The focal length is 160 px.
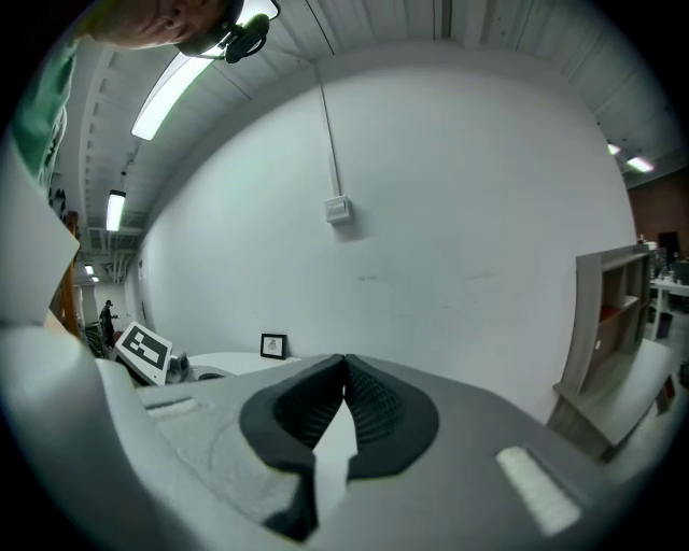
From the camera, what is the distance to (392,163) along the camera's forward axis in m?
0.535

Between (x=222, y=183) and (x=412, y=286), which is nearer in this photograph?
(x=412, y=286)

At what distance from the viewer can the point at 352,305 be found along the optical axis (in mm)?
603

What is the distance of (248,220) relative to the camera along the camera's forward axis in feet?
2.473

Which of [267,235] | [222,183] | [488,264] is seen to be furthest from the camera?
[222,183]

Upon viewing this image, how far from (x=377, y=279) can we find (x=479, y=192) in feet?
1.642

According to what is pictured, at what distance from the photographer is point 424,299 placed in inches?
20.74

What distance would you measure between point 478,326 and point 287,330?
2.546 feet

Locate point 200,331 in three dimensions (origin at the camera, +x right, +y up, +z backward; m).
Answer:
(-1.115, -0.443, -0.967)

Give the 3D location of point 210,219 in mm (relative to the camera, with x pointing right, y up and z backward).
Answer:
(-904, 372, -872)

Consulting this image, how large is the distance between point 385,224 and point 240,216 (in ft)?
2.499

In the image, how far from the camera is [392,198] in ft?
1.786

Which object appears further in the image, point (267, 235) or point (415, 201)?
point (267, 235)

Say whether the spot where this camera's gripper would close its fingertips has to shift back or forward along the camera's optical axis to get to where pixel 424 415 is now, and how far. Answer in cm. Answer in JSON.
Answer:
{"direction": "back", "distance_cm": 6.2}

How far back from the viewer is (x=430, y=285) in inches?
20.50

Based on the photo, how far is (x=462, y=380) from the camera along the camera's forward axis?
0.484 m

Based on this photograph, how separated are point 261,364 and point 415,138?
1167 millimetres

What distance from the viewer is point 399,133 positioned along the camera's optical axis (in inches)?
20.38

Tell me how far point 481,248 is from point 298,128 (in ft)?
3.240

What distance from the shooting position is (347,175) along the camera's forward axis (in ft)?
1.932

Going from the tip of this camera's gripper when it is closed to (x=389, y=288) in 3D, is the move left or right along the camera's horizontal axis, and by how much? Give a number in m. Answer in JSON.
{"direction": "right", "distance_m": 0.161}

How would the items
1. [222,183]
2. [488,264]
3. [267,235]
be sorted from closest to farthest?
[488,264], [267,235], [222,183]

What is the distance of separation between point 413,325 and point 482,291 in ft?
0.903

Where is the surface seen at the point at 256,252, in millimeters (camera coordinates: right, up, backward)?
(-437, 110, -738)

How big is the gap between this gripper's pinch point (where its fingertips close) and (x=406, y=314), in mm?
501

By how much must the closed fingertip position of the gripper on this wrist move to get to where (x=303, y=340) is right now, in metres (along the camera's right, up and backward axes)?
(-0.181, -0.239, -0.570)
